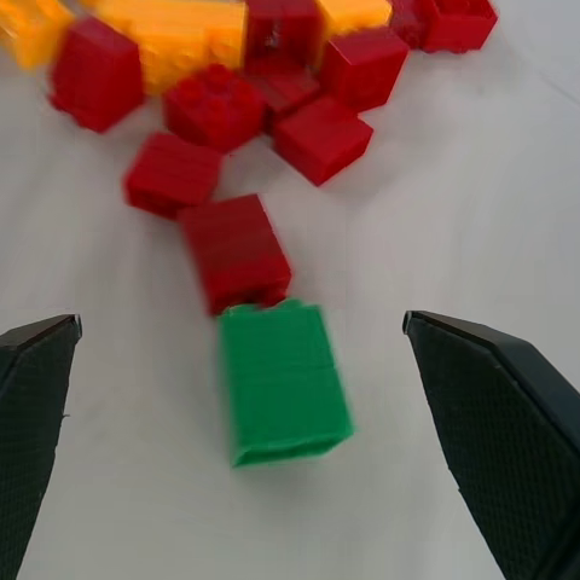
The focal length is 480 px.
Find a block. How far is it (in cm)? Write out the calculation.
Location: (284, 382)
Opposite edges: (272, 307), (295, 458)
Apparent size = √((295 - 272)² + (458 - 307)²) = 153 px
Real size ≈ 4.5 cm
Distance = focal length × real size / apparent size = 480 × 4.5 / 153 = 14.1 cm
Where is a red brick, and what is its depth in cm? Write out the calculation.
Location: (232, 253)
Opposite edges: (220, 202), (254, 302)
Apparent size = √((254 - 220)² + (302 - 202)²) = 106 px
Real size ≈ 4.0 cm
Distance = focal length × real size / apparent size = 480 × 4.0 / 106 = 18.1 cm
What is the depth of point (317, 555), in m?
0.133
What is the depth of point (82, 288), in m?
0.177
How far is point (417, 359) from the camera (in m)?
0.099
